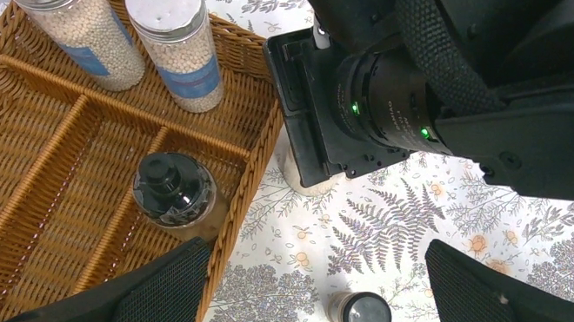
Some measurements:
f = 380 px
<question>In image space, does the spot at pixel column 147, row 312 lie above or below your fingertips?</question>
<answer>In the image, the spot at pixel column 147, row 312 is below the fingertips.</answer>
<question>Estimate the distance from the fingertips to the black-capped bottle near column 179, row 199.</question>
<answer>I'd put it at 175 mm.</answer>
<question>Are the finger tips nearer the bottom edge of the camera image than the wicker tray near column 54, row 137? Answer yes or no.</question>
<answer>Yes.</answer>
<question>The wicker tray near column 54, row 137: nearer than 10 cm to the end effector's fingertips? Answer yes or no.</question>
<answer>no</answer>
